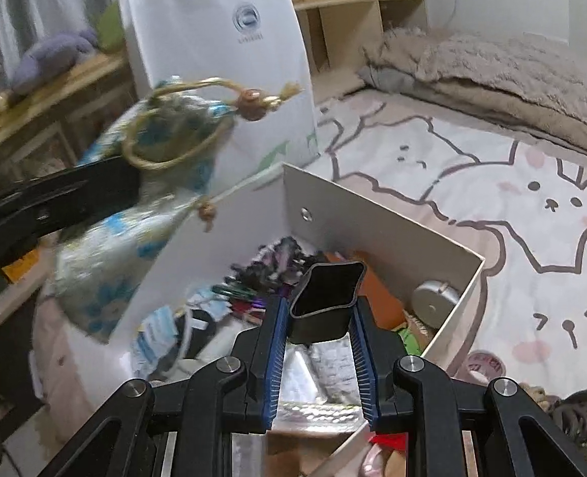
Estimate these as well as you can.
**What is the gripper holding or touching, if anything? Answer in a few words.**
A shiny pouch with a tan cord

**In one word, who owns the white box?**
Unknown

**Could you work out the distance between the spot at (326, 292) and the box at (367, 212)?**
About 8.6 inches.

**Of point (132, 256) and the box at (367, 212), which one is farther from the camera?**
The box at (367, 212).

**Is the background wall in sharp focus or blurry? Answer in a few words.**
Somewhat blurry

